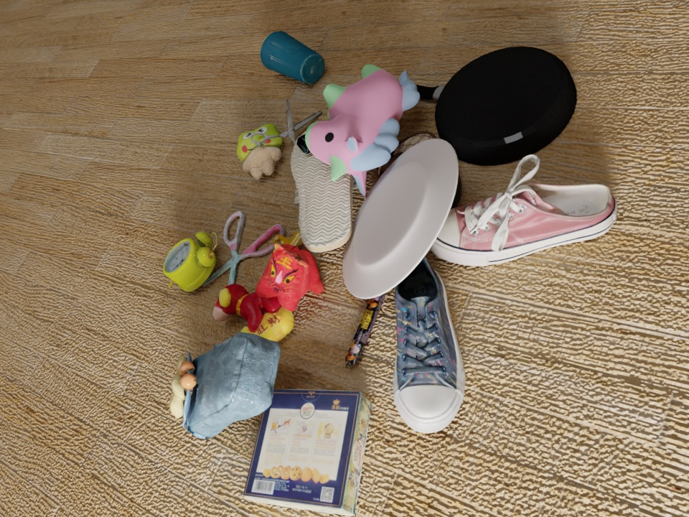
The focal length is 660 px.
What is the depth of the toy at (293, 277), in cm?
96.8
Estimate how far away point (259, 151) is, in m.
1.17
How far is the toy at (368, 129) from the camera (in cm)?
100.7
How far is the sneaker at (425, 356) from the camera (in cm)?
80.7
